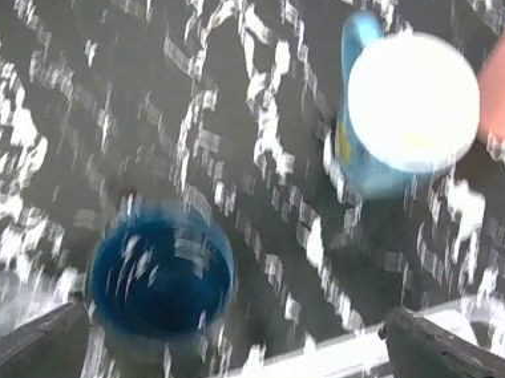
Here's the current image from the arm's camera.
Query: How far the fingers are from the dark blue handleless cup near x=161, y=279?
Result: 0.25 metres
